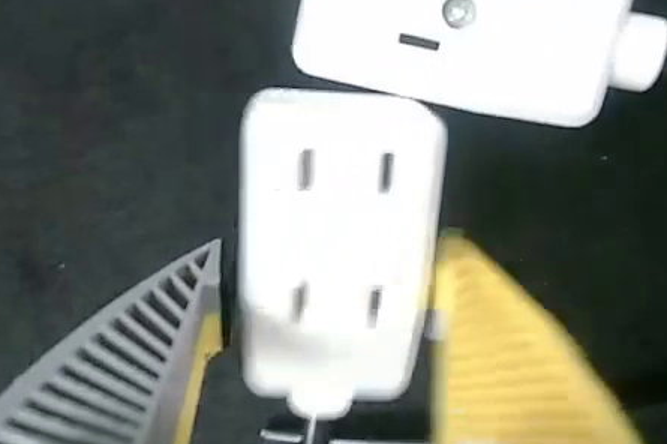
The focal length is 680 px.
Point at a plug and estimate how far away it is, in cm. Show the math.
Location: (342, 168)
Edge pixels: (328, 417), (346, 93)
Apparent size = sqrt((346 - 328)^2 + (417 - 93)^2) = 324 px
Actual size: about 5.3 cm
Distance = focal length * actual size / apparent size = 680 * 5.3 / 324 = 11.1 cm
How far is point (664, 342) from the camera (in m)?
0.124
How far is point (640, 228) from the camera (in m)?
0.121
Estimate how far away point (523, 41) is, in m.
0.101
